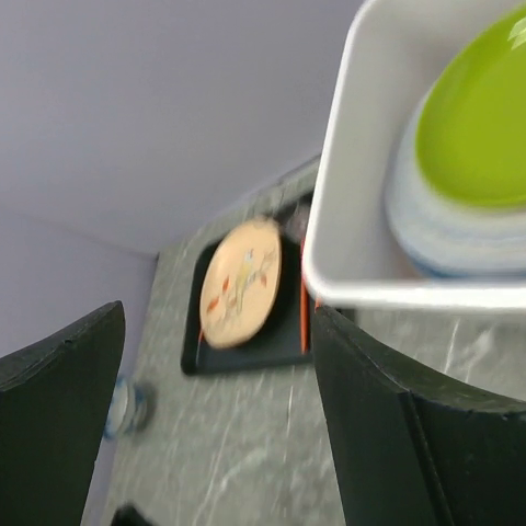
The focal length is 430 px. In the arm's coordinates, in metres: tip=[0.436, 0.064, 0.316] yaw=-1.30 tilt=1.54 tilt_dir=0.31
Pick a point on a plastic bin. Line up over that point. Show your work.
Plastic bin: at (401, 41)
Where the gripper would land: right of the picture
Gap right in the picture ≈ 0.046 m (as if seen from straight overhead; perspective puts the point's pixel left of the landing spot)
Gap up in the picture ≈ 0.303 m
Picture right, in the arm's axes = (cos(yaw), sin(yaw)) = (cos(-1.30), sin(-1.30)) = (0.267, -0.964)
Picture up, in the arm's axes = (-sin(yaw), cos(yaw)) = (0.964, 0.267)
Move = gap right × picture right + gap up × picture up = 0.046 × (0.267, -0.964) + 0.303 × (0.964, 0.267) = (0.304, 0.037) m
Goal = tip + move = (0.436, 0.064) + (0.304, 0.037) = (0.740, 0.101) m
Distance to move = √(0.304² + 0.037²) = 0.306 m
Lined up already (within 0.02 m)? 0.306 ≥ 0.02, so no
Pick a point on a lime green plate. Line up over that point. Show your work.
Lime green plate: at (493, 141)
Where the gripper would land: right of the picture
Gap right in the picture ≈ 0.064 m (as if seen from straight overhead; perspective puts the point's pixel left of the landing spot)
Gap up in the picture ≈ 0.162 m
Picture right, in the arm's axes = (cos(yaw), sin(yaw)) = (cos(-1.30), sin(-1.30)) = (0.267, -0.964)
Picture up, in the arm's axes = (-sin(yaw), cos(yaw)) = (0.964, 0.267)
Move = gap right × picture right + gap up × picture up = 0.064 × (0.267, -0.964) + 0.162 × (0.964, 0.267) = (0.173, -0.018) m
Goal = tip + move = (0.436, 0.064) + (0.173, -0.018) = (0.609, 0.046) m
Distance to move = √(0.173² + (-0.018)²) = 0.174 m
Lined up already (within 0.02 m)? 0.174 ≥ 0.02, so no
